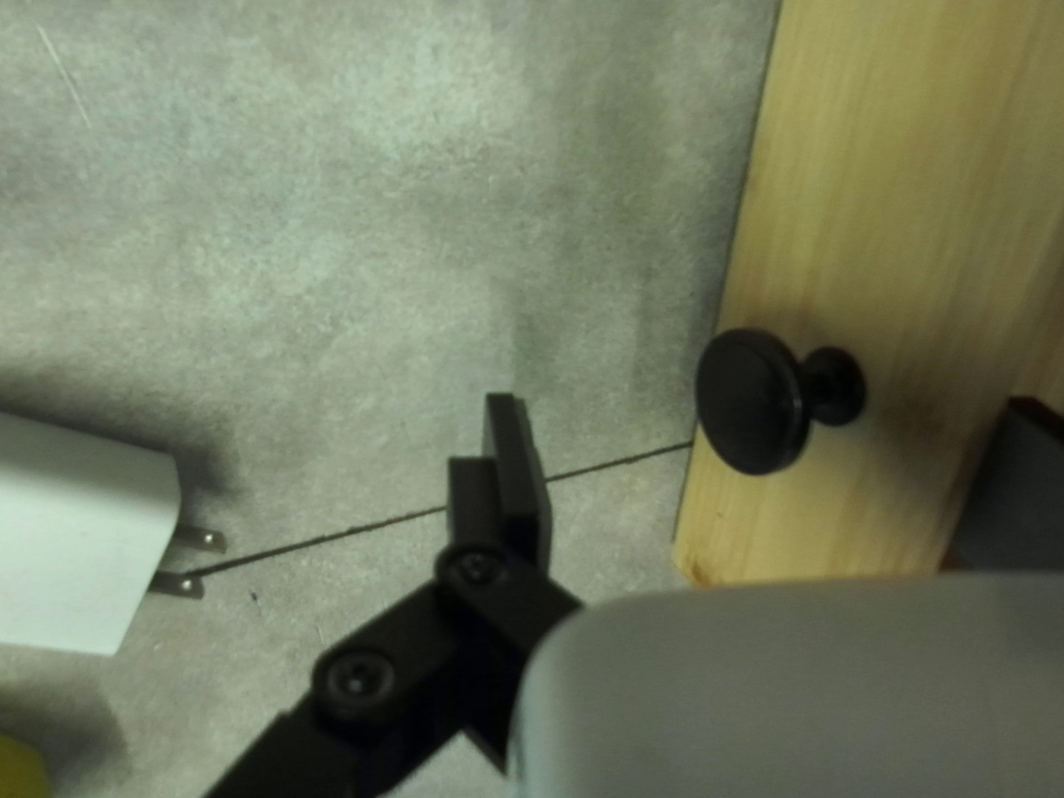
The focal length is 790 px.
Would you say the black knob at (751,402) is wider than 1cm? Yes.
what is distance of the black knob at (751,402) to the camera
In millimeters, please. Depth: 173mm.
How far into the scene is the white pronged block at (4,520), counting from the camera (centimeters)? The camera is 13.8cm from the white pronged block at (4,520).
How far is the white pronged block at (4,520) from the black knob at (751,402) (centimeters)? Estimated: 15.0cm.
